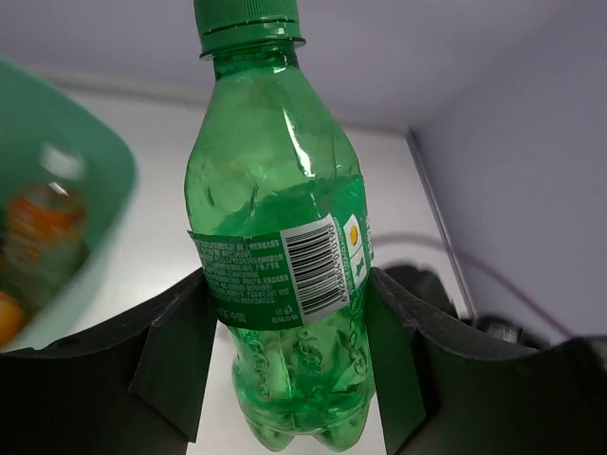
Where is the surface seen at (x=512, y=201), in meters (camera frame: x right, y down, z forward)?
(0.421, -0.064, 0.751)

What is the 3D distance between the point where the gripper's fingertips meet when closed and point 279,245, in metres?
0.05

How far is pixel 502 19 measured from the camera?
2.265 ft

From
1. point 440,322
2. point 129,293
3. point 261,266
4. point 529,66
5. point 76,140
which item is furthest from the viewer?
point 529,66

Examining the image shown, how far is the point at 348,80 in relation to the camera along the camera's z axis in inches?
29.82

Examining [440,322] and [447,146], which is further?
[447,146]

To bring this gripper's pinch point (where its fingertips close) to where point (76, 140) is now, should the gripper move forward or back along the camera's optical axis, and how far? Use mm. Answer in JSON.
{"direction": "forward", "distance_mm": 145}

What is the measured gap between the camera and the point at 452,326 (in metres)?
0.08

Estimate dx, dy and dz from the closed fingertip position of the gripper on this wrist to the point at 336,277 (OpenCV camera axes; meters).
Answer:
(0.015, -0.003, -0.037)

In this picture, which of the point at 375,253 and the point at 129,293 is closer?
the point at 129,293

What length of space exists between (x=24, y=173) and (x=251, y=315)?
1.173 ft

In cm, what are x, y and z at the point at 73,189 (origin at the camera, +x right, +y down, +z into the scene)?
(-19.8, -3.7, 31.3)

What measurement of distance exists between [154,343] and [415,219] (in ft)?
2.62

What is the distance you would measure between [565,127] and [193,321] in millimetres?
787

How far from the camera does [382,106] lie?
871mm

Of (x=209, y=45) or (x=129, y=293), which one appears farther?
(x=129, y=293)

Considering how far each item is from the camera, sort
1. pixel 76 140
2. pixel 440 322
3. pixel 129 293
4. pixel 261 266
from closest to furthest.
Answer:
pixel 440 322 < pixel 261 266 < pixel 76 140 < pixel 129 293

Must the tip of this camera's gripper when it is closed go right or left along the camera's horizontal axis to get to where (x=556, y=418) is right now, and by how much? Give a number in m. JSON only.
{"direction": "right", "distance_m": 0.026}

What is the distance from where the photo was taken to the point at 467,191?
0.84 metres

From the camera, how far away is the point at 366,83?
0.78 m

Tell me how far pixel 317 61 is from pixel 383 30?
12.7 centimetres

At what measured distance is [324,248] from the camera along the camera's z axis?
10.7 cm

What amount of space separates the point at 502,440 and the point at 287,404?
11.0cm

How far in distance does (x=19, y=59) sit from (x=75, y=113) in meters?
0.38

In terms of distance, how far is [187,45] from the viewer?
0.58m

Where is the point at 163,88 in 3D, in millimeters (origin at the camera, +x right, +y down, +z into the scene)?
(-241, -244, 624)

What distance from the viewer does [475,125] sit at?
0.81 metres
